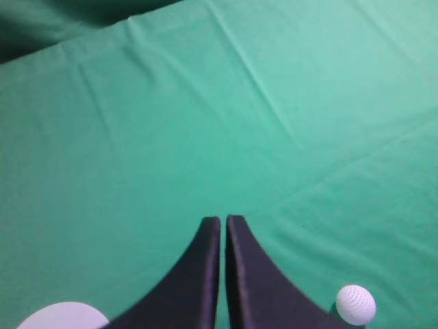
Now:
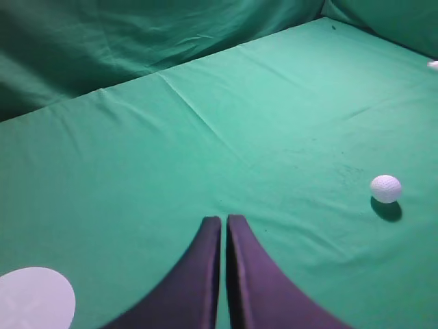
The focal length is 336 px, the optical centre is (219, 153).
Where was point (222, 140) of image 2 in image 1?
[285, 129]
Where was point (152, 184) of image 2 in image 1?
[199, 188]
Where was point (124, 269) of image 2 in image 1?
hidden
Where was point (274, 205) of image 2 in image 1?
[346, 239]
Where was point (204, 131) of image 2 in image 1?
[264, 111]
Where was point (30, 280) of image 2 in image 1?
[67, 315]
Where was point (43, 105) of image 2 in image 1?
[55, 40]
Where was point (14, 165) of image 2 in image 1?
[28, 139]
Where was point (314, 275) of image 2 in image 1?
out of view
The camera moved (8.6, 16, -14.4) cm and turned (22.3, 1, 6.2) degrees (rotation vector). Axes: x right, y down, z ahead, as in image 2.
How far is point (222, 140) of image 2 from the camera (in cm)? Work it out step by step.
In image 1: (285, 129)
Lens distortion: small
Without the rotation = (285, 129) rotated by (-22.3, -1, -6.2) degrees = (286, 256)
Shift in y = 256 - 140 = 116 px
Pixels from centre = 256 - 153 = 103 px
Depth = (focal length × move down - pixels from centre × move ahead) / shift = (336 × 16 - 103 × (-14.4)) / 116 = (5376 - (-1483.2)) / 116 = 6859.2 / 116 = 59.1 cm
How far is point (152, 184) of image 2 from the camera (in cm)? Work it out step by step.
In image 1: (199, 188)
Lens distortion: small
Without the rotation = (199, 188) rotated by (-22.3, -1, -6.2) degrees = (202, 336)
Shift in y = 336 - 184 = 152 px
Pixels from centre = 336 - 153 = 183 px
Depth = (focal length × move down - pixels from centre × move ahead) / shift = (336 × 16 - 183 × (-14.4)) / 152 = (5376 - (-2635.2)) / 152 = 8011.2 / 152 = 52.7 cm
